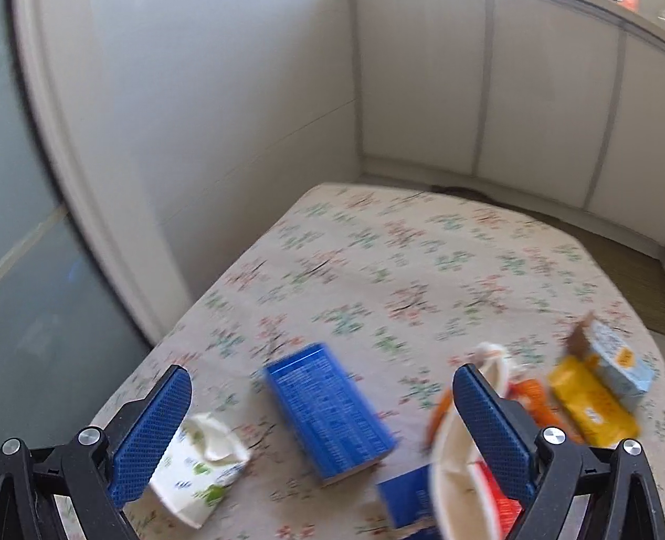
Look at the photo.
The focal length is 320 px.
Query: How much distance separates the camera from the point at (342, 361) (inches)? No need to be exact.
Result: 12
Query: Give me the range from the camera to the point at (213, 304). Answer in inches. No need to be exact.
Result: 14
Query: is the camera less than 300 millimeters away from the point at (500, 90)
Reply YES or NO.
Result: NO
